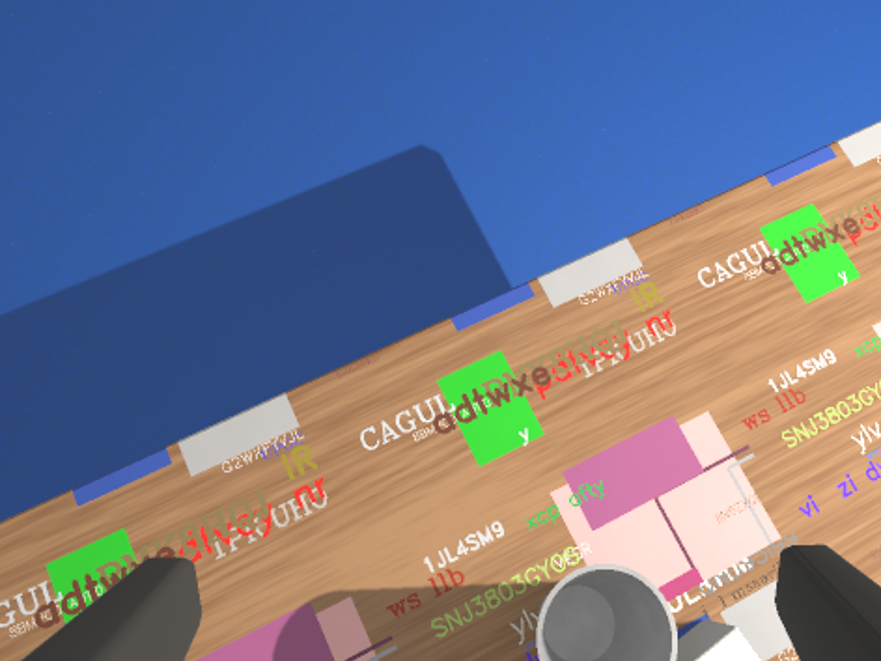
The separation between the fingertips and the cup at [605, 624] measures 40.2cm.
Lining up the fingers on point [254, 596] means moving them 14.7cm left and 23.5cm down.
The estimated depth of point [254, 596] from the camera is 47.4cm.
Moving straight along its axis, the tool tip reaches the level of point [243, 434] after 36.5cm.
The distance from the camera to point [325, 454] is 50.2cm.
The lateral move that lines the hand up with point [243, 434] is 16.3cm left.
